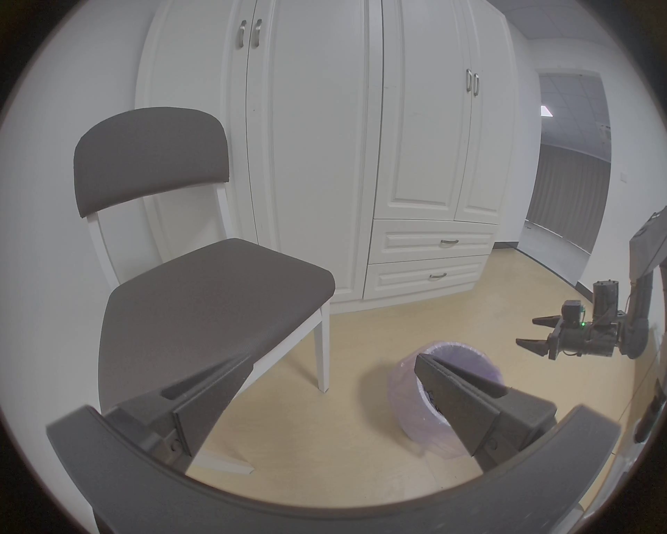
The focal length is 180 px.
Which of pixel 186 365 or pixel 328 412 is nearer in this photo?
pixel 186 365

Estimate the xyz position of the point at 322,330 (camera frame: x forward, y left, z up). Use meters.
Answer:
(0.355, 0.020, -0.128)

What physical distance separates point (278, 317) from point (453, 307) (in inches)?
38.80

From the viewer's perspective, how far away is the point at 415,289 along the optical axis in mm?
841

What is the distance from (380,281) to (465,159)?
62.9 cm

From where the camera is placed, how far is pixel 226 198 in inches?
17.40

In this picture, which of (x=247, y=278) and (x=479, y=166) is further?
(x=479, y=166)

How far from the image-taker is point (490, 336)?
0.662m

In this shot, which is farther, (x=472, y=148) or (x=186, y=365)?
(x=472, y=148)

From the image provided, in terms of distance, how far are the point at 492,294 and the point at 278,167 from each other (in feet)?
4.523

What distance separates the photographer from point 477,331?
69.7cm

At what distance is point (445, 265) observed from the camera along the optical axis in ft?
2.630

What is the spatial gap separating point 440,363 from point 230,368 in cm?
10.0

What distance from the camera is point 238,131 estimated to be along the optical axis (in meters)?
0.393

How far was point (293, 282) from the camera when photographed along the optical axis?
0.938ft

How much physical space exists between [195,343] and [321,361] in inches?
12.30

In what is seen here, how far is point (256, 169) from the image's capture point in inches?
18.13

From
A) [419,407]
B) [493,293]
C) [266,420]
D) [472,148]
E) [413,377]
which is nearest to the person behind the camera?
[419,407]

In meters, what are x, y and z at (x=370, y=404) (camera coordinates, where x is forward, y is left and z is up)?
(0.469, -0.118, -0.425)

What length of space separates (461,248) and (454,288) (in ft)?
0.922

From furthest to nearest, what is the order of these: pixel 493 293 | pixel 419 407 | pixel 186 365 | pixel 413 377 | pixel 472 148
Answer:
1. pixel 493 293
2. pixel 472 148
3. pixel 413 377
4. pixel 419 407
5. pixel 186 365

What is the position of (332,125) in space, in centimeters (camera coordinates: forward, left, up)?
(43.8, -0.1, 41.1)

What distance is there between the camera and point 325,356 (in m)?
0.406
